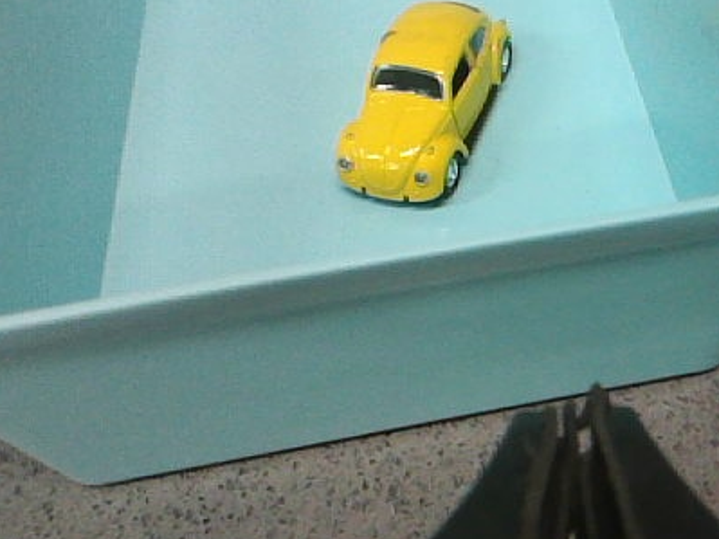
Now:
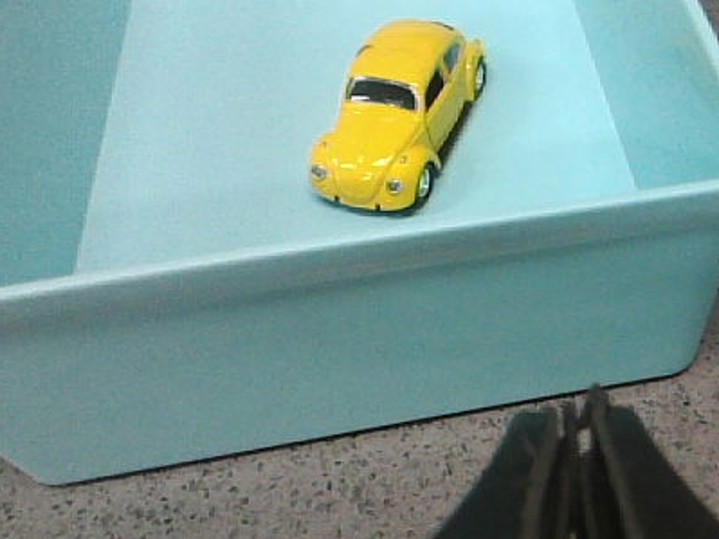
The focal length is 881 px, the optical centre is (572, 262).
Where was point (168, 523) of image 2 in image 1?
[206, 523]
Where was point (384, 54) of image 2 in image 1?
[409, 41]
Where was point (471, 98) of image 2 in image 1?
[497, 81]
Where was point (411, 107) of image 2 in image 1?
[438, 95]
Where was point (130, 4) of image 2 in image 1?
out of view
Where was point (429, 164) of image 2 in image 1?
[457, 154]
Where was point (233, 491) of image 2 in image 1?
[269, 490]
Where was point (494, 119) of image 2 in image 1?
[521, 102]
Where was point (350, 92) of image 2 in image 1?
[375, 81]
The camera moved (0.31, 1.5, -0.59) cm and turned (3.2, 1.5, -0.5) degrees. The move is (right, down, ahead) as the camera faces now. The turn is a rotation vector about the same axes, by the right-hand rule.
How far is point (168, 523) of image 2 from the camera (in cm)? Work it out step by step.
In image 1: (206, 523)
Lens distortion: small
Corrected for the turn = (206, 523) rotated by (-3.2, -1.5, 0.5) degrees = (169, 577)
Shift in y = 577 − 523 = 54 px
Pixels from centre = 577 − 262 = 315 px
Depth = (focal length × move down − pixels from centre × move ahead) ÷ shift = (881 × 1.5 − 315 × (-0.59)) ÷ 54 = (1321.5 − (-185.85)) ÷ 54 = 1507.35 ÷ 54 = 27.9 cm
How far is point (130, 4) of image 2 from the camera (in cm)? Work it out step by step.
In image 1: out of view, so can't triangulate
Depth by eye ≈ 44.7 cm
